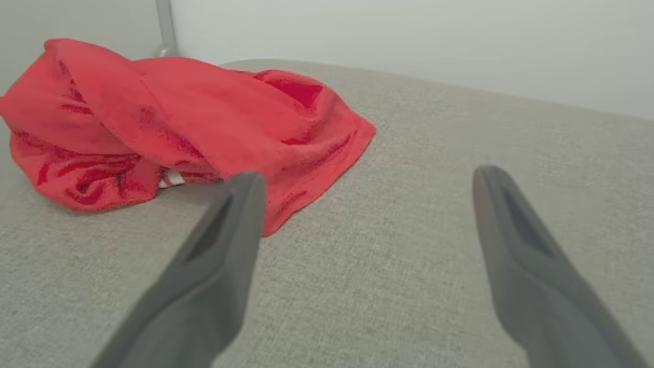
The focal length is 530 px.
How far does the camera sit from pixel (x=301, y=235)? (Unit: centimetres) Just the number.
31.0
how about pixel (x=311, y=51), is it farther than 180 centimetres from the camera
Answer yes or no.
no
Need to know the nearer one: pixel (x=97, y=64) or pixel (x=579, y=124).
pixel (x=97, y=64)
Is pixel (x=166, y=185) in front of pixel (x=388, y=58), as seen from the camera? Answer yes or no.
yes
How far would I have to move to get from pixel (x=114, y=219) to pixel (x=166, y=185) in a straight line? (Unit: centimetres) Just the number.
3.7
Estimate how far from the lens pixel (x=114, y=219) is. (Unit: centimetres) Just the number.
33.6
